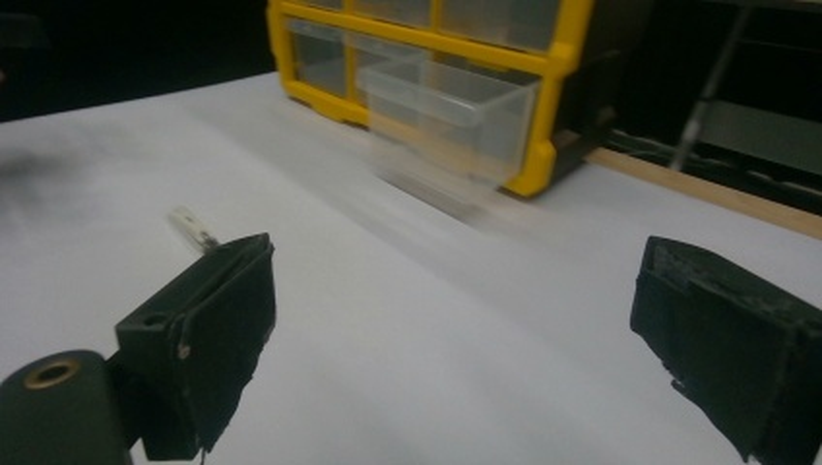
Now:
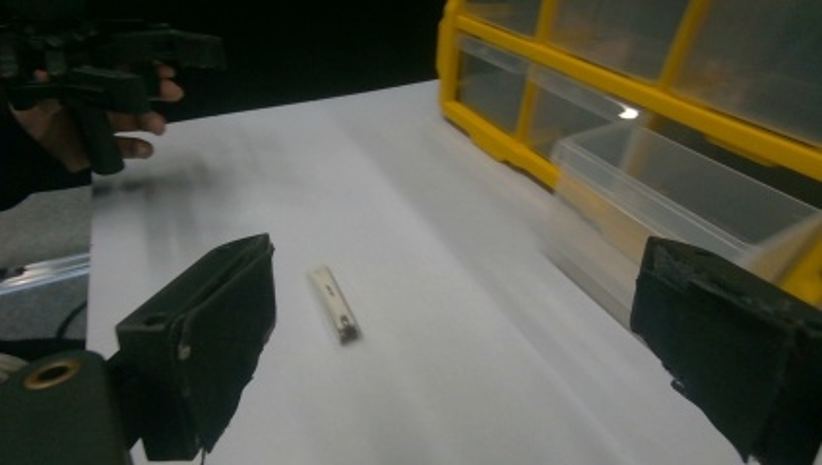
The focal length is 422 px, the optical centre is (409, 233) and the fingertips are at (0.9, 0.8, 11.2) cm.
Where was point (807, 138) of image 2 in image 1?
[523, 46]
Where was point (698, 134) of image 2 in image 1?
[463, 59]
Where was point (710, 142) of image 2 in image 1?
[470, 63]
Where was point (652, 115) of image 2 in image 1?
[432, 51]
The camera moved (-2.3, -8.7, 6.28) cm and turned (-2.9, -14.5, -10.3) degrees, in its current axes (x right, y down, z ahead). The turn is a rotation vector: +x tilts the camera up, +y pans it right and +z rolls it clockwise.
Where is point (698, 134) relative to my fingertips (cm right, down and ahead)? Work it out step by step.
Match in image 1: (463, 59)
Lens distortion: small
Corrected for the turn = (463, 59) rotated by (2.9, 14.5, 10.3) degrees = (617, 42)
Shift in y = 42 - 134 = -92 px
Pixels from centre = 42 - 233 = -191 px
Depth = (focal length * move down - pixels from centre * move ahead) / shift = (422 * (-8.7) - (-191) * 6.28) / (-92) = (-3671.4 - (-1199.48)) / (-92) = -2471.92 / (-92) = 26.9 cm
Right of the camera ~ 18.7 cm
Down from the camera ~ -6.4 cm
Offset = (right, down, depth) - fingertips = (18.7, -6.4, 26.9) - (0.9, 0.8, 11.2) = (17.8, -7.2, 15.7) cm
Would the fingertips close on that exact spot? no
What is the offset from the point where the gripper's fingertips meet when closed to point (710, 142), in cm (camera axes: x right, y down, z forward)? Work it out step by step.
Match in image 1: (470, 63)
Lens distortion: small
Corrected for the turn = (470, 63) rotated by (2.9, 14.5, 10.3) degrees = (624, 48)
Shift in y = 48 - 142 = -94 px
Pixels from centre = 48 - 233 = -185 px
Depth = (focal length * move down - pixels from centre * move ahead) / shift = (422 * (-8.7) - (-185) * 6.28) / (-94) = (-3671.4 - (-1161.8)) / (-94) = -2509.6 / (-94) = 26.7 cm
Right of the camera ~ 19.3 cm
Down from the camera ~ -5.8 cm
Offset = (right, down, depth) - fingertips = (19.3, -5.8, 26.7) - (0.9, 0.8, 11.2) = (18.4, -6.6, 15.5) cm
Would the fingertips close on that exact spot? no
